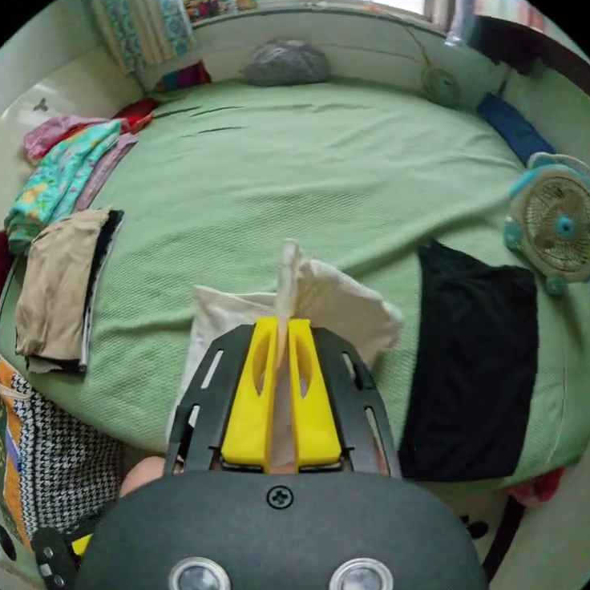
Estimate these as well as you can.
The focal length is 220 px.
What distance is pixel (155, 184) from the camera at (m)? 0.486
What distance is pixel (482, 272) from the camera at (m)? 0.307
What distance is pixel (336, 212) from the camera at (m)? 0.402
What distance is pixel (108, 318) from the camera at (m)? 0.338
What distance is pixel (306, 244) from the camera at (m)? 0.374
What distance is pixel (450, 256) from the camera at (m)? 0.324
